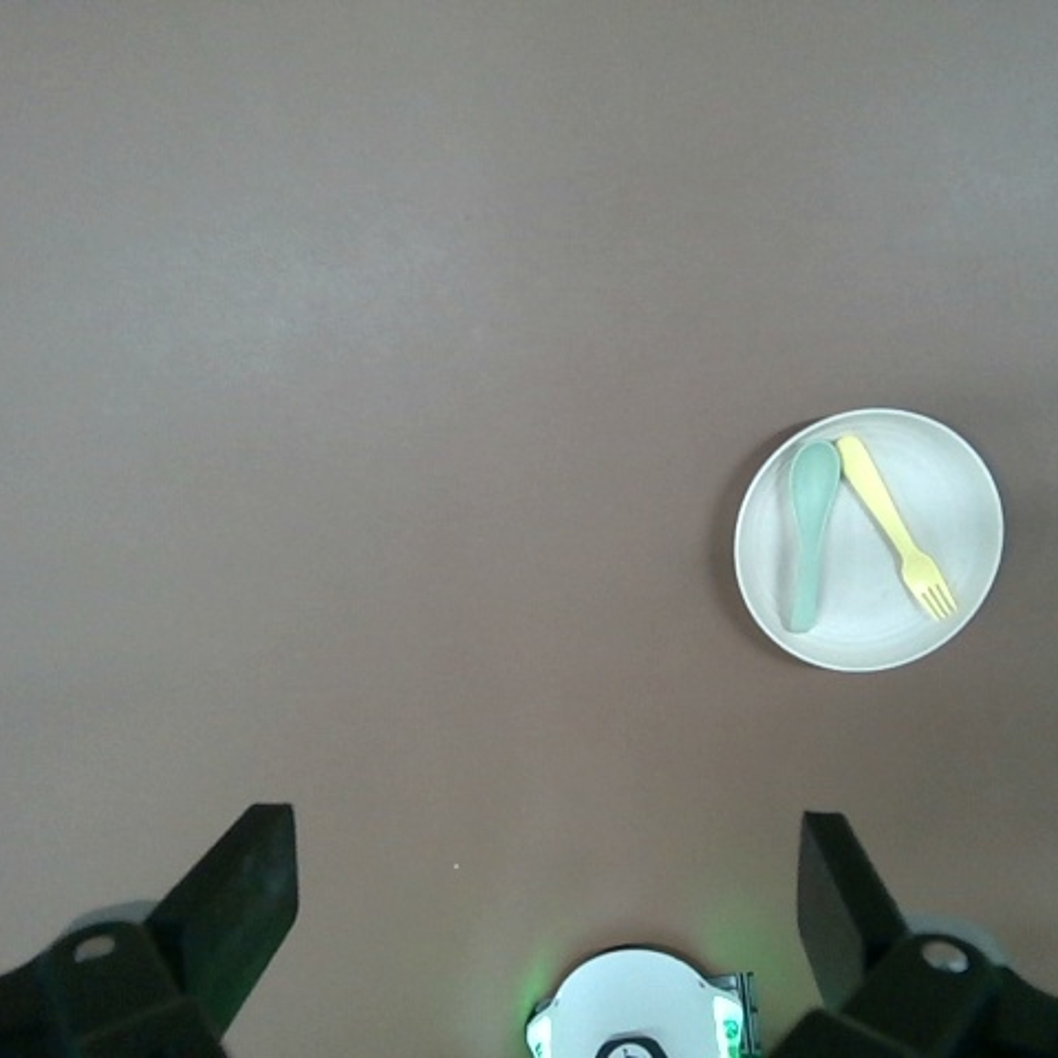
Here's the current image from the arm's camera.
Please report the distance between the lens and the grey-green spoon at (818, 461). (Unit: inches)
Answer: 24.5 inches from the camera.
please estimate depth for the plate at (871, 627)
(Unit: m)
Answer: Estimated at 0.661 meters.
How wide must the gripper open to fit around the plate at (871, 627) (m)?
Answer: About 0.201 meters, judging by the image.
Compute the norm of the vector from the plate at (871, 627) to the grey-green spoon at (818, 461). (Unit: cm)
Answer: 14.0 centimeters
